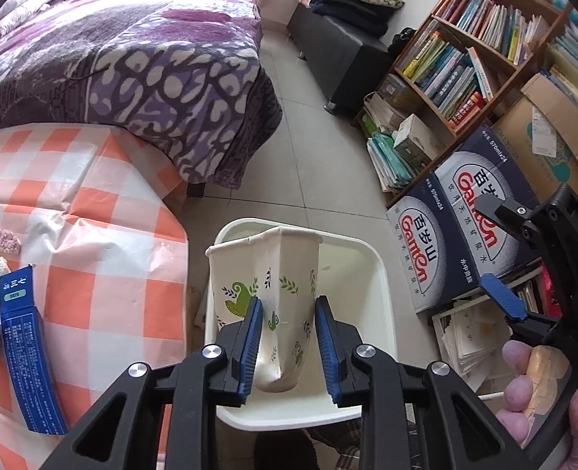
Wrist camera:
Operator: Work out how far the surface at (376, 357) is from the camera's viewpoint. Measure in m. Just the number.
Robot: 0.073
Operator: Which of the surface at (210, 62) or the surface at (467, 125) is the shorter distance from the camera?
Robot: surface at (210, 62)
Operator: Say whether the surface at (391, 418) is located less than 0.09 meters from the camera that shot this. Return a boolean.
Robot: true
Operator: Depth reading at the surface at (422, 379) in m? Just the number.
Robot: 0.065
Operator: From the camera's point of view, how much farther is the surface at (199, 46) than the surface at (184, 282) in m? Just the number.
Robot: 0.072
